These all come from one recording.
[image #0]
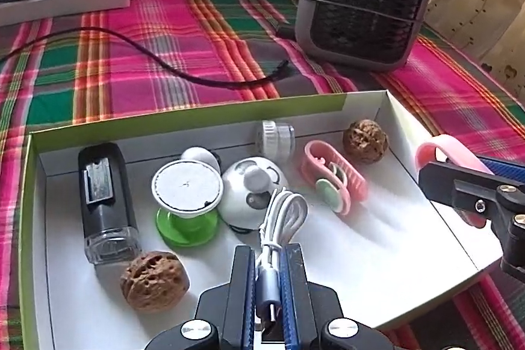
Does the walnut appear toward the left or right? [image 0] left
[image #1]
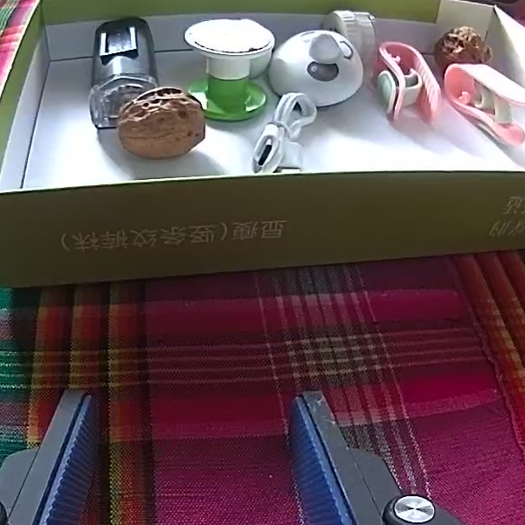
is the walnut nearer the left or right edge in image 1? left
